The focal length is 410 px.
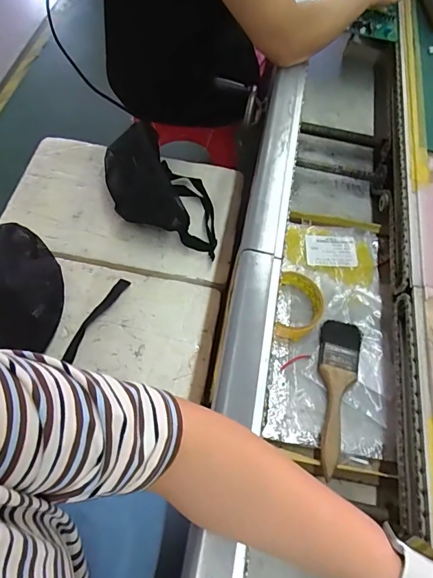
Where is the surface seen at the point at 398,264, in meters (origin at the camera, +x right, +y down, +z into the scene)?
(0.239, -0.033, 0.549)

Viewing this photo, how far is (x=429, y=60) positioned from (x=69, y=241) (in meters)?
0.71

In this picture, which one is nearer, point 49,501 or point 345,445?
point 49,501

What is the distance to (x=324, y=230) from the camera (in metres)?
0.63

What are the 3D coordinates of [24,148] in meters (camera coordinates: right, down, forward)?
(-0.674, -0.490, 1.371)

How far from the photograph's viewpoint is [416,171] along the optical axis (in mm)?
584

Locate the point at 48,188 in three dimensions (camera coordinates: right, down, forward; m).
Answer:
(-0.331, -0.197, 0.775)

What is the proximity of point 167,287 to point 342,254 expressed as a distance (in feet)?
0.98

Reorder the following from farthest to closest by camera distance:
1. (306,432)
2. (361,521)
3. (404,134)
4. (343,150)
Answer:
(343,150) > (404,134) > (306,432) > (361,521)

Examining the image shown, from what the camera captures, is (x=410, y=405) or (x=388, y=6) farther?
(x=388, y=6)

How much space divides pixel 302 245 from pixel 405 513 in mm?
352

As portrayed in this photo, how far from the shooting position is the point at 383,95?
2.510 feet

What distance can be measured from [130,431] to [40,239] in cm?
52.5

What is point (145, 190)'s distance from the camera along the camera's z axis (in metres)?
0.70

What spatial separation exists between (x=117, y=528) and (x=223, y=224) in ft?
1.73

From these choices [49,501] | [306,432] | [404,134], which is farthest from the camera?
[404,134]

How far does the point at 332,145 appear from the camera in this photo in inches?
29.01

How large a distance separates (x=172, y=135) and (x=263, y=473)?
0.84 metres

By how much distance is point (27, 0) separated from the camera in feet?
5.93

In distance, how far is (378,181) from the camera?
677mm

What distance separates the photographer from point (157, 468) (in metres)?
0.32

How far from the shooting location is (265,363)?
43.9 centimetres

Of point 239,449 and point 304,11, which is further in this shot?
point 304,11
